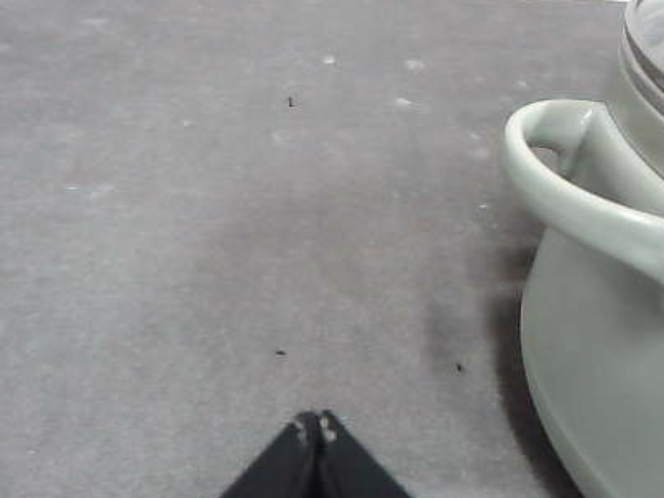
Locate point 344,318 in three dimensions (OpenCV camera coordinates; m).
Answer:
(0.005, 0.030, 0.324)

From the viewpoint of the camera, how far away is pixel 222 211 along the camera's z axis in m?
0.39

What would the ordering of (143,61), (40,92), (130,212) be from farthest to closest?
(143,61) → (40,92) → (130,212)

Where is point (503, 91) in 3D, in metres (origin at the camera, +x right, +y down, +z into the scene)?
(0.124, -0.113, 0.548)

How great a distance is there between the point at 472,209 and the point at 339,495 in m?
0.33

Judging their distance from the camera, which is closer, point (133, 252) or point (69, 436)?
point (69, 436)

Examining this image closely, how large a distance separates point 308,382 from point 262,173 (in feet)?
0.54

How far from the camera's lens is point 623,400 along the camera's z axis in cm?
20.9

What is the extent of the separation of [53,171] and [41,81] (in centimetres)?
12.5

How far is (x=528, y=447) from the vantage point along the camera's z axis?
0.27 m

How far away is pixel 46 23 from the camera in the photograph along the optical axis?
59.1 centimetres

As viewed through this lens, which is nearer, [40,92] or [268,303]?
[268,303]

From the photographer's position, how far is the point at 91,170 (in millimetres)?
412

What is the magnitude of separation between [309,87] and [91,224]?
21.6 cm

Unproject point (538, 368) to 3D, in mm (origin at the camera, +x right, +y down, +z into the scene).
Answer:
(70, 41, 253)

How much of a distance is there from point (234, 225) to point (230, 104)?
0.14 metres

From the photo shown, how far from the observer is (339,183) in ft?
1.38

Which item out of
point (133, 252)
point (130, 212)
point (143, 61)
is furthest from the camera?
point (143, 61)

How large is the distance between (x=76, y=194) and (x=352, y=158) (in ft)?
0.52

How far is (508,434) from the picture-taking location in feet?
0.91

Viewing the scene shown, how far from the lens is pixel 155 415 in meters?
0.27

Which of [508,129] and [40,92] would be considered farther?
[40,92]

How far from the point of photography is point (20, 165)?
1.342 feet
